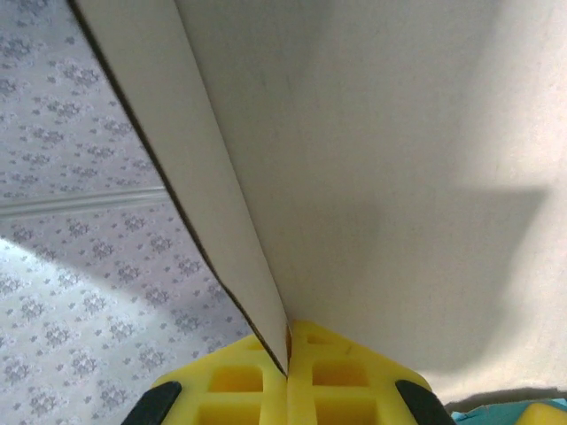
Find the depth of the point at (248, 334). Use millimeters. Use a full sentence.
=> The camera sees the point at (248, 334) at a depth of 656 mm.
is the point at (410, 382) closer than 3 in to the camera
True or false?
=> true
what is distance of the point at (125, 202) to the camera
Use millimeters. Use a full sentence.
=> The depth of the point at (125, 202) is 805 mm.
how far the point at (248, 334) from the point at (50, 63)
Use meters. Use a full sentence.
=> The straight-line distance between the point at (248, 334) and the point at (50, 63) is 0.55 m.
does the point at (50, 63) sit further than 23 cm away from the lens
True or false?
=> true
